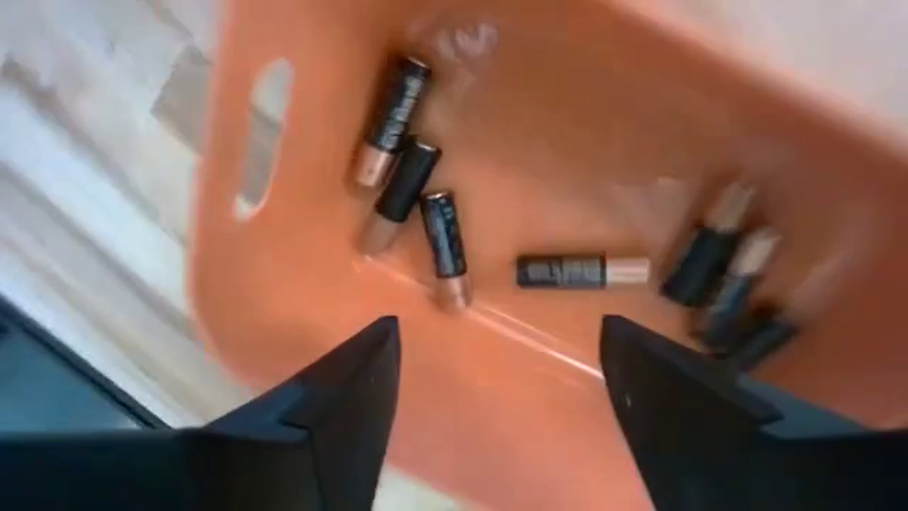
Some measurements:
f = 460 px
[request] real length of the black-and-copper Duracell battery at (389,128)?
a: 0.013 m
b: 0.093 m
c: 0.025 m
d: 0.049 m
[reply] d
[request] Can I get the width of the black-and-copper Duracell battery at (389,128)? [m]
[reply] 0.013 m.
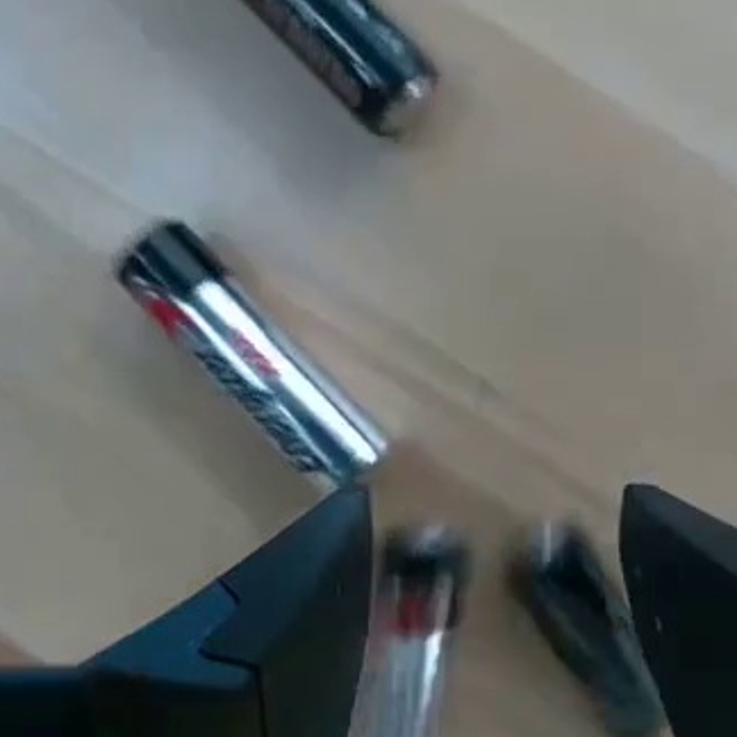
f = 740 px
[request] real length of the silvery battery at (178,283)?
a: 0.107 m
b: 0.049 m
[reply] b
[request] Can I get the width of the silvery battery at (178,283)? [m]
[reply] 0.012 m.
